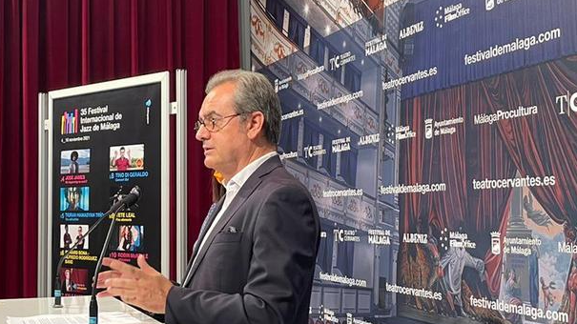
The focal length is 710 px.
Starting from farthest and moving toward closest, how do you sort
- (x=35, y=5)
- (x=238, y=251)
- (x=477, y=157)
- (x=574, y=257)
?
(x=35, y=5) → (x=477, y=157) → (x=574, y=257) → (x=238, y=251)

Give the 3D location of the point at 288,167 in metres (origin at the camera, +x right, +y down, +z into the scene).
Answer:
(-0.01, 0.03, 3.86)

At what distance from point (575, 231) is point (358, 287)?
1.23 metres

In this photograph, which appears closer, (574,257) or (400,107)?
(574,257)

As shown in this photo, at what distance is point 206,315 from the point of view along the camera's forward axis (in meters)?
1.51

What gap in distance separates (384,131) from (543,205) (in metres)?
0.89

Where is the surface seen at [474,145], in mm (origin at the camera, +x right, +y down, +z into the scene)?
(617, -56, 2457)

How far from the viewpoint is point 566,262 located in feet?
6.88

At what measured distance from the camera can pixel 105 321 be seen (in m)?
1.58

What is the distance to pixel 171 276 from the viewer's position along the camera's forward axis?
3112 millimetres

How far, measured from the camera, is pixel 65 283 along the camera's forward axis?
3.23m

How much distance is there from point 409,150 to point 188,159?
1688 millimetres

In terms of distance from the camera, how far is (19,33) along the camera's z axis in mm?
3855

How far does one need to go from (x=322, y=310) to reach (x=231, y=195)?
1.78 meters

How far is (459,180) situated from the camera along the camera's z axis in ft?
8.27

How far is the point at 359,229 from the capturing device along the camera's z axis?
315 centimetres

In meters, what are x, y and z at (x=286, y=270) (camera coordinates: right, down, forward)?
(-0.01, 0.24, 1.56)

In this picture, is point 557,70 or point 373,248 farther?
point 373,248

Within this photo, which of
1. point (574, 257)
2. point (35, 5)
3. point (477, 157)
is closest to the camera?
point (574, 257)

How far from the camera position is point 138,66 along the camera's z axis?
409cm

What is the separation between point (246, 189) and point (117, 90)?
1.57 meters

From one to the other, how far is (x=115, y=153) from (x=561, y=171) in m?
1.82

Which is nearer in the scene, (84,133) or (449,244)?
(449,244)
